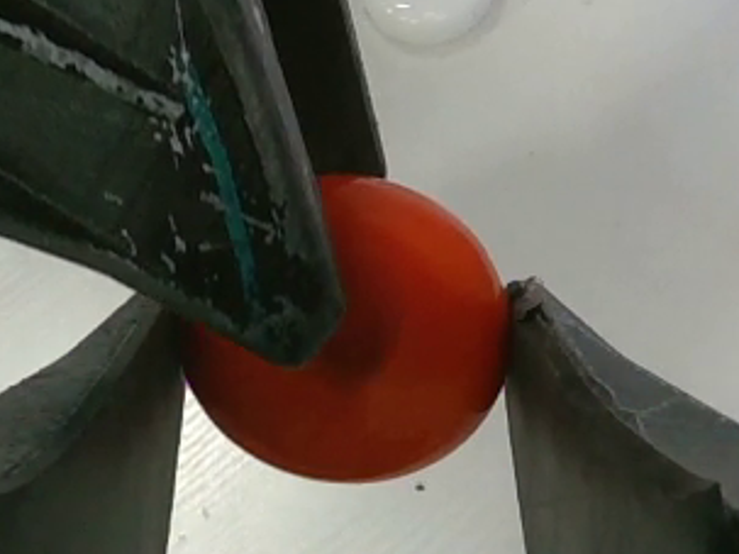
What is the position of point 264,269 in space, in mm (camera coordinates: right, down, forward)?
(-12, -1, 114)

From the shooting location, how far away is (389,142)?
33.1cm

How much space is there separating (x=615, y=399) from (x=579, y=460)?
0.01 meters

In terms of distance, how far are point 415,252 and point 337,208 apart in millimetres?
12

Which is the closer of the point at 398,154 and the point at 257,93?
the point at 257,93

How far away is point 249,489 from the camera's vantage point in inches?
12.09

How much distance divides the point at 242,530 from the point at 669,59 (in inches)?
8.37

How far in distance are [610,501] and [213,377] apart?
0.06 meters

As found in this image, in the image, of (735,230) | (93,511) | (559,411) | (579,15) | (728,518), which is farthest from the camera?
(579,15)

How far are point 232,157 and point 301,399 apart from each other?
0.04 m

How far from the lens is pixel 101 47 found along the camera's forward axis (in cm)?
10.0

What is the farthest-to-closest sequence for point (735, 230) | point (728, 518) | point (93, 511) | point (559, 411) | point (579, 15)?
point (579, 15)
point (735, 230)
point (559, 411)
point (93, 511)
point (728, 518)

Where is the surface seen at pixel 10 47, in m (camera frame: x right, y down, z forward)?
(-0.038, -0.025, 0.099)

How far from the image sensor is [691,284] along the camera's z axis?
30.7 cm

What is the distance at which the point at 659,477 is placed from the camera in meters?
0.08

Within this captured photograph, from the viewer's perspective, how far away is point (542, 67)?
0.33 m

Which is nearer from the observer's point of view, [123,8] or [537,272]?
[123,8]

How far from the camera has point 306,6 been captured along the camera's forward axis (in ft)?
0.47

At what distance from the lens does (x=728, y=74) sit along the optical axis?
324 mm

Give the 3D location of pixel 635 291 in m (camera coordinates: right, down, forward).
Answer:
(0.086, 0.004, 0.309)

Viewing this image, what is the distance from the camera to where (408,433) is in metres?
0.14

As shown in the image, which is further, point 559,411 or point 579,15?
point 579,15

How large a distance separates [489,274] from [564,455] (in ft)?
0.11
